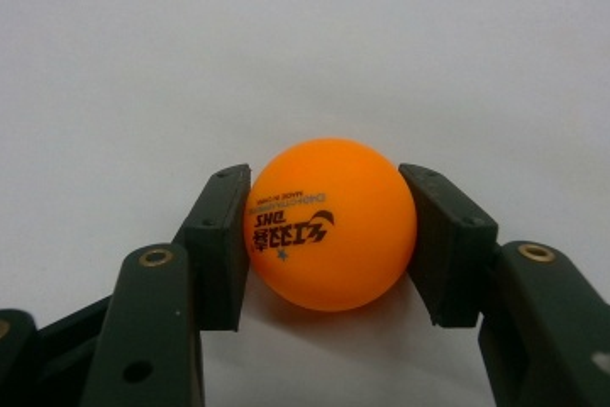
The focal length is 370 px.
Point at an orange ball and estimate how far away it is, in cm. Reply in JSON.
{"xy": [331, 219], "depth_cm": 6.3}
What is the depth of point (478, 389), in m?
0.09
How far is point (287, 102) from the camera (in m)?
0.13
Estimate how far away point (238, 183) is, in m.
0.09
